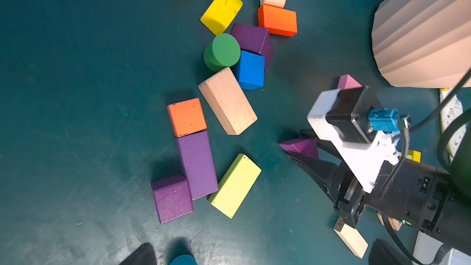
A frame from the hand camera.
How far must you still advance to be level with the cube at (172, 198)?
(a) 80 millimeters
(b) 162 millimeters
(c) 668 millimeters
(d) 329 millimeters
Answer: a
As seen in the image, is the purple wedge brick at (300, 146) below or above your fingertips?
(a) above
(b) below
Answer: a
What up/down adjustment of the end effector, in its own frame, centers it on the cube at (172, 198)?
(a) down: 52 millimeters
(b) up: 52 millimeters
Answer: a
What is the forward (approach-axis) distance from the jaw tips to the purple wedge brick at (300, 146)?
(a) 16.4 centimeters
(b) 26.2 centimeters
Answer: a
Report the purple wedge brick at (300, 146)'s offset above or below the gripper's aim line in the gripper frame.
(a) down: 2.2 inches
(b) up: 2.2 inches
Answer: a
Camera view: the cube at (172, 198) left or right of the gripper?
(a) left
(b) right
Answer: a
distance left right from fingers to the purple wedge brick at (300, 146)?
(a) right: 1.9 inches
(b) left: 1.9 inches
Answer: a
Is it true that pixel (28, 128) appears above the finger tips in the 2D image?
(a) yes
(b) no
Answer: a
